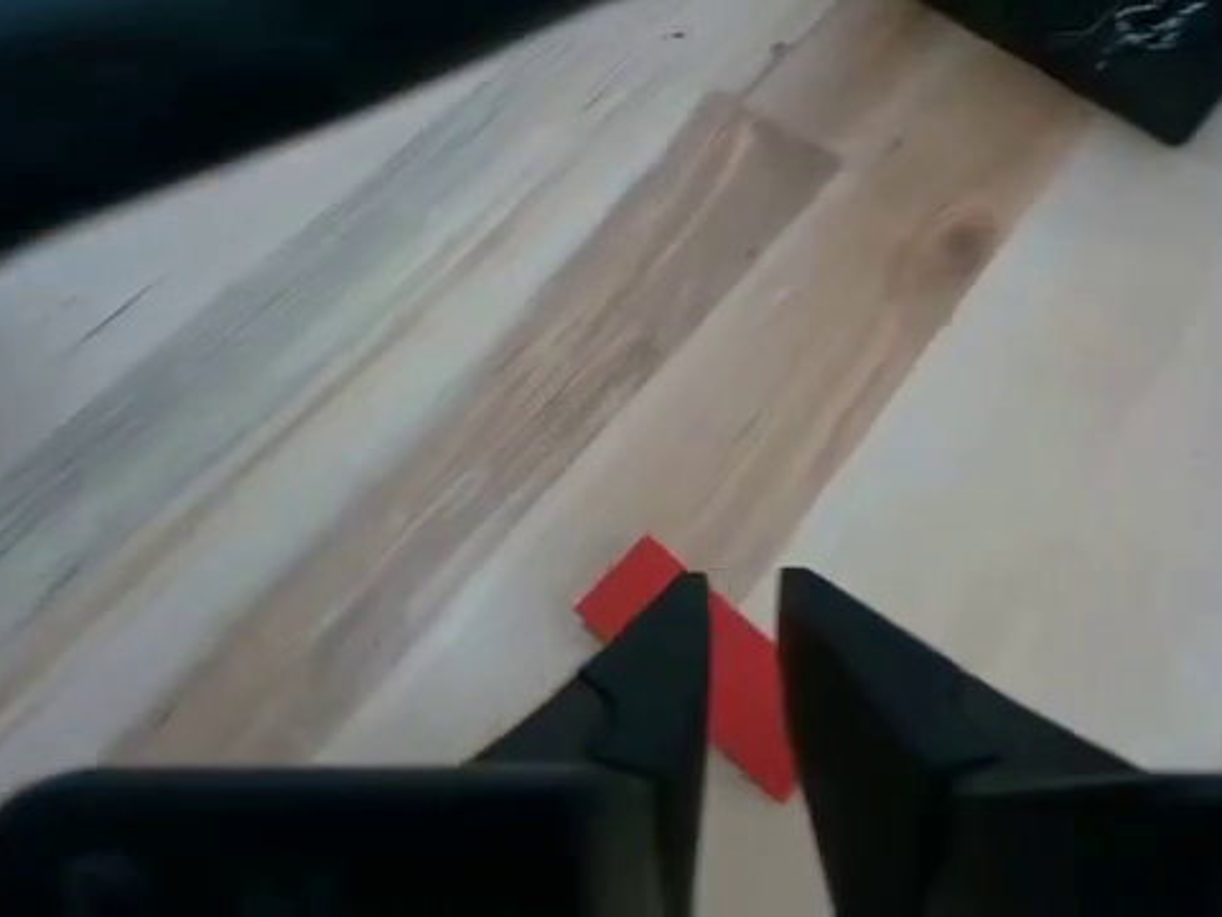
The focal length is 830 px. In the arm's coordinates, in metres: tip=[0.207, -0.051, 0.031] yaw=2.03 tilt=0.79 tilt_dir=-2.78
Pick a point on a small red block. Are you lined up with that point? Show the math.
Small red block: pixel (744, 691)
Spot straight below the gripper: (702, 682)
Offset right in the picture ≈ 0.007 m
Offset up in the picture ≈ -0.002 m
Picture right, in the arm's axes = (cos(yaw), sin(yaw)) = (cos(2.03), sin(2.03)) = (-0.443, 0.896)
Picture up, in the arm's axes = (-sin(yaw), cos(yaw)) = (-0.896, -0.443)
Move = offset right * picture right + offset up * picture up = 0.007 * (-0.443, 0.896) + (-0.002) * (-0.896, -0.443) = (-0.001, 0.007) m
New position = tip + move = (0.207, -0.051) + (-0.001, 0.007) = (0.206, -0.044) m
Length of the move = sqrt((-0.001)^2 + 0.007^2) = 0.007 m
Lined up (within 0.02 m)? 0.007 < 0.02, so yes
